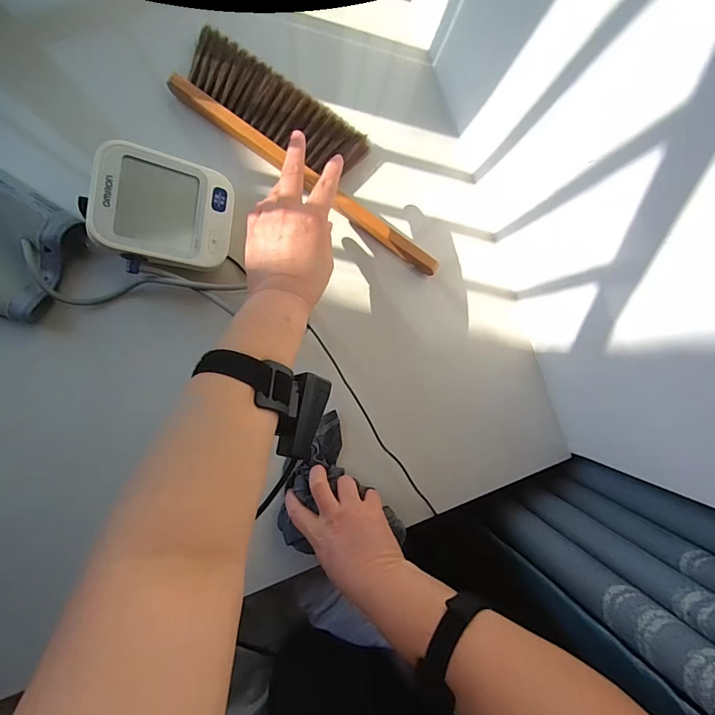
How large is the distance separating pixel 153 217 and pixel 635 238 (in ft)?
1.699

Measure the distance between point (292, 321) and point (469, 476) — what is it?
1.080 ft

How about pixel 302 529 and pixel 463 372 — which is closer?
pixel 302 529

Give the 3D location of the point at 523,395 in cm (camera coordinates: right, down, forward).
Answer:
(21.3, 4.8, 52.7)

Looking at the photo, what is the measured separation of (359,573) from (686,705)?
24.8 centimetres

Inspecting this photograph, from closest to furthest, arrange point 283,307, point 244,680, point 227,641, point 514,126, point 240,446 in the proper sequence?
point 227,641
point 240,446
point 283,307
point 514,126
point 244,680

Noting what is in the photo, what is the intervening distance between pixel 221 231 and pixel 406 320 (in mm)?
235

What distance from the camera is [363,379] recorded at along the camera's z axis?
0.501m

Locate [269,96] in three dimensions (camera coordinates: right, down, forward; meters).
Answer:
(-0.099, -0.293, 0.462)

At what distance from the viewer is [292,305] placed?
1.092 ft

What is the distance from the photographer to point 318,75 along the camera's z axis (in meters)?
0.888

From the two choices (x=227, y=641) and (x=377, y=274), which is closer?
(x=227, y=641)

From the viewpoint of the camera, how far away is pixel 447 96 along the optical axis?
0.500m

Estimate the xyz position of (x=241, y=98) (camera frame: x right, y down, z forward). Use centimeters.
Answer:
(-12.9, -28.8, 45.8)

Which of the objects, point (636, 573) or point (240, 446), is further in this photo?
point (636, 573)

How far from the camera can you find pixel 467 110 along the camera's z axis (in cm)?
49.4

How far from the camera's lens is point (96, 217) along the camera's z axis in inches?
15.26

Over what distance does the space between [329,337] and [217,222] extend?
0.573 feet

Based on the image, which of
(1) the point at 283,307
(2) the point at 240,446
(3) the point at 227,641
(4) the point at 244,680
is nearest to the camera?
(3) the point at 227,641

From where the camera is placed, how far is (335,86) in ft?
2.977

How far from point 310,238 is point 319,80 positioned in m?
0.741

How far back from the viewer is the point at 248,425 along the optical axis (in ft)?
0.880

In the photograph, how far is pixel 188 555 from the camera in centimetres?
20.9
